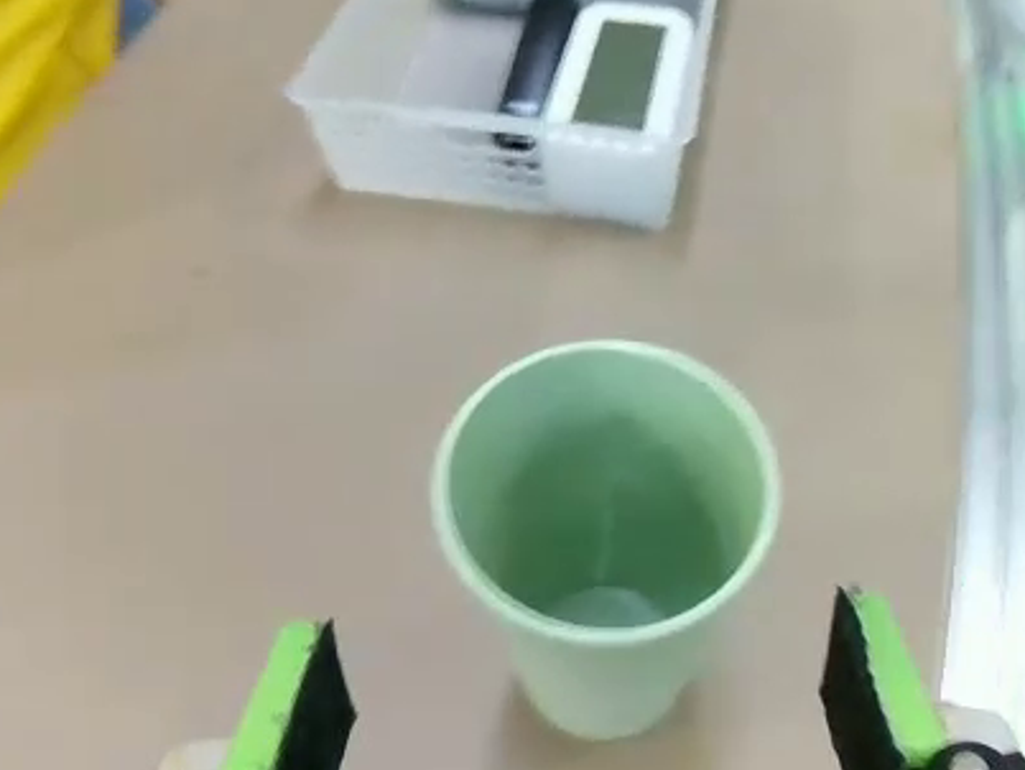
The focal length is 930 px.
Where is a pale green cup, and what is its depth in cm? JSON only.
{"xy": [603, 523], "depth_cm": 33.0}
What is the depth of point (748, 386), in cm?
43.5
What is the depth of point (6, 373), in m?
0.476
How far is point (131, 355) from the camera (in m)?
0.475
